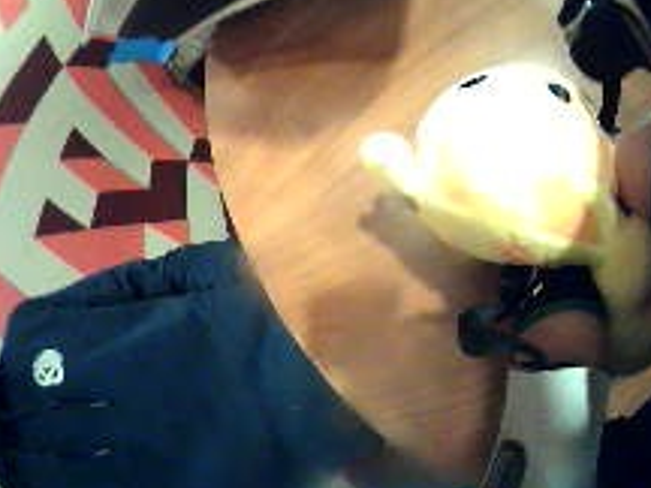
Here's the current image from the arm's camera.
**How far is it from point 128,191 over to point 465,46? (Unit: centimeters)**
My estimate is 162.0 cm.

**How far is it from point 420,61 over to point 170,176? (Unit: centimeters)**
My estimate is 178.6 cm.

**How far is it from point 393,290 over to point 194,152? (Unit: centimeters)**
My estimate is 211.1 cm.

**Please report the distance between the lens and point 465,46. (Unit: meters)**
It's 0.075 m away.

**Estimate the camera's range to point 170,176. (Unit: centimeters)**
It's 140.0 cm away.

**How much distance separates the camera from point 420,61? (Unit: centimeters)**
Around 8.8 cm.

